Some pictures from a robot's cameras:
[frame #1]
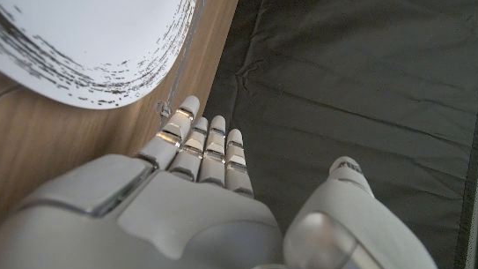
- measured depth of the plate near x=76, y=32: 11.9 centimeters
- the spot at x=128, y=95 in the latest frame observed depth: 17.0 centimeters
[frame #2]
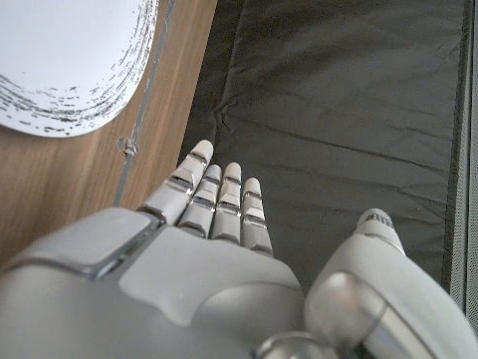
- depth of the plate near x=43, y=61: 15.6 centimeters
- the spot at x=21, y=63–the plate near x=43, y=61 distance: 1.6 centimeters
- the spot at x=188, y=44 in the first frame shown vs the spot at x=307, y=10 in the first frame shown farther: the spot at x=307, y=10 in the first frame shown
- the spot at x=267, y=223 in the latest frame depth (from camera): 59.1 centimeters
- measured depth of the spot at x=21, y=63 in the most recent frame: 14.2 centimeters
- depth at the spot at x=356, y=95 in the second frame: 67.3 centimeters
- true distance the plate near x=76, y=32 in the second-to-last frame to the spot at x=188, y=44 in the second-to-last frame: 19.8 centimeters
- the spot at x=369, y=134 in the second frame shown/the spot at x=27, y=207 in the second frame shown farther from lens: the spot at x=369, y=134 in the second frame shown
